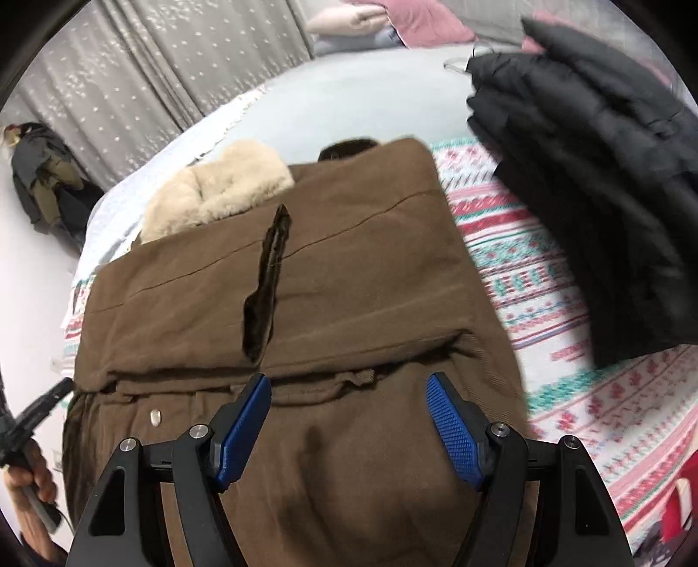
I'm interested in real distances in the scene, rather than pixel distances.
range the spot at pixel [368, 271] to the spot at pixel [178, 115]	215.6 cm.
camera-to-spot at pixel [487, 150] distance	25.2 cm.
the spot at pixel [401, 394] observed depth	14.5 cm.
